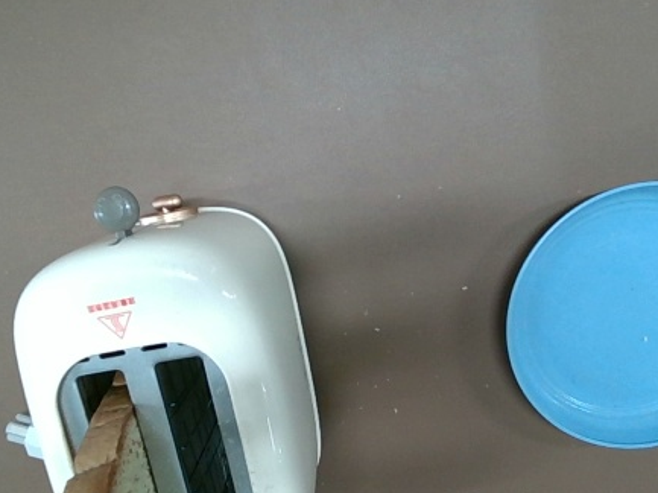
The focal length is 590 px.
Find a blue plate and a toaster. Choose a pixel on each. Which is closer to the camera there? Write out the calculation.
Blue plate: at (646, 317), depth ≈ 43.8 cm
Toaster: at (177, 303), depth ≈ 28.1 cm
Comparison: 28.1 < 43.8
Closer: toaster
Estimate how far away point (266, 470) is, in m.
0.299
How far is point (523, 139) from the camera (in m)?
0.418
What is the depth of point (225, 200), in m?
0.433
